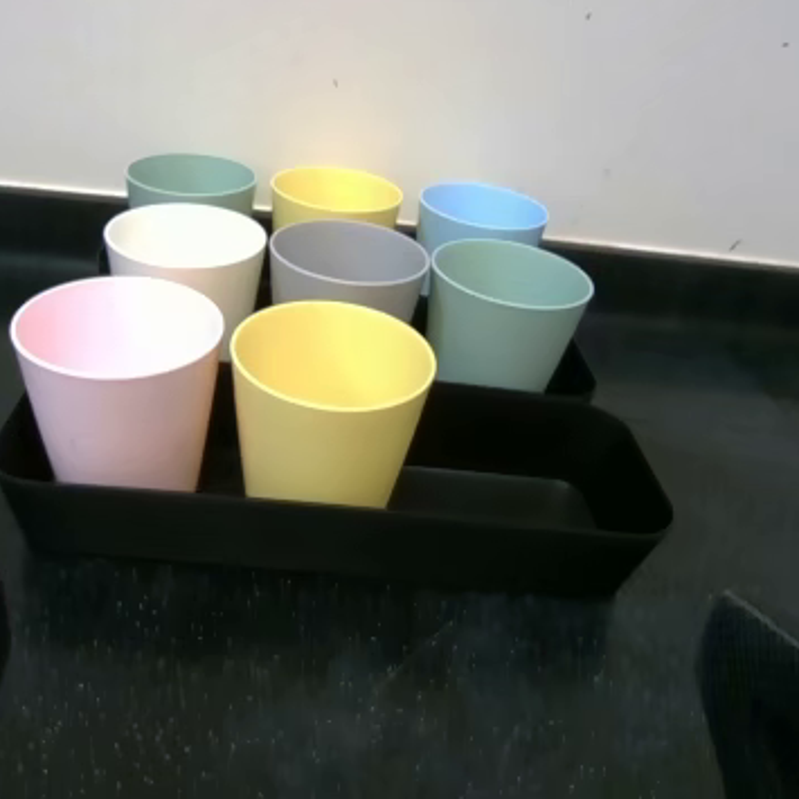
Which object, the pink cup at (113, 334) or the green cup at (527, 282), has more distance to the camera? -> the green cup
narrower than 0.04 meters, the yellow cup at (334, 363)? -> no
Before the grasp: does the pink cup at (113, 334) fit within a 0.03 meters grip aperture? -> no
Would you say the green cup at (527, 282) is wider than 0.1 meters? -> no
